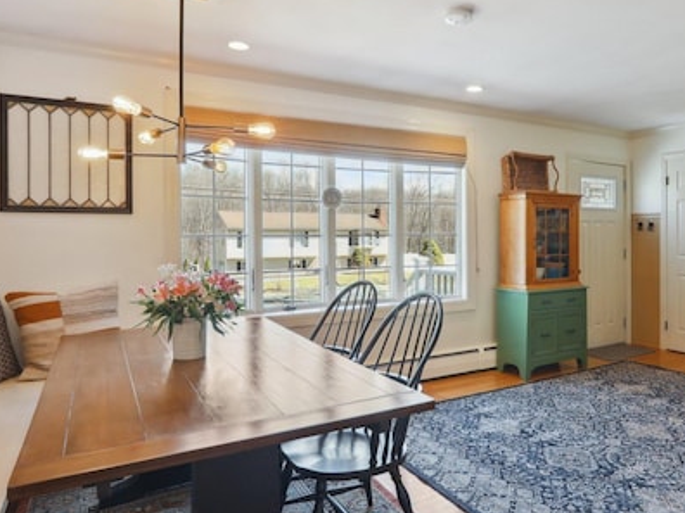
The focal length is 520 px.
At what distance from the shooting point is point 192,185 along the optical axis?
3.66m

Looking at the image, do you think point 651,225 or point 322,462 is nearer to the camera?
point 322,462

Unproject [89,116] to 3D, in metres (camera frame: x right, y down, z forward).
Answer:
(-1.49, -0.85, 3.31)

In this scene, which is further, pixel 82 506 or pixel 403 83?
pixel 403 83

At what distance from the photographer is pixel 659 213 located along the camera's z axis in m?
5.13

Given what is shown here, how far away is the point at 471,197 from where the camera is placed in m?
4.54

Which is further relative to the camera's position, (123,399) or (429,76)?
(429,76)

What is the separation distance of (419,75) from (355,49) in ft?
2.22

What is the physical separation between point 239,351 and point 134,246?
1.49 meters

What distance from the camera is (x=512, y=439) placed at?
304 cm

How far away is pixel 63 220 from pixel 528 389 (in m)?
3.40

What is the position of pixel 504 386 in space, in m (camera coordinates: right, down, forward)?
(1.32, 1.04, 4.12)

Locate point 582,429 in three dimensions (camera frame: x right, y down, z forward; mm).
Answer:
(1495, 1072, 3123)

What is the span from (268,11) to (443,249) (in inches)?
100

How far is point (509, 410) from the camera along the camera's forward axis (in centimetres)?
353

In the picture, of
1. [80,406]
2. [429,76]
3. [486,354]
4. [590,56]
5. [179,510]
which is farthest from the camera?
[486,354]

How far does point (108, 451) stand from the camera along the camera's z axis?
4.32 ft

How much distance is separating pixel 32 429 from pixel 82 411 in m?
0.15

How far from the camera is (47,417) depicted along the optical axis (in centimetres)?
156

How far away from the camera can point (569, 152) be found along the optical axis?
200 inches

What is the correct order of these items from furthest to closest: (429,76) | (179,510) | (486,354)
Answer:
(486,354) → (429,76) → (179,510)

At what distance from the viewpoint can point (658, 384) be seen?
3.95 m

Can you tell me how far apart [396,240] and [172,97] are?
1.97 meters
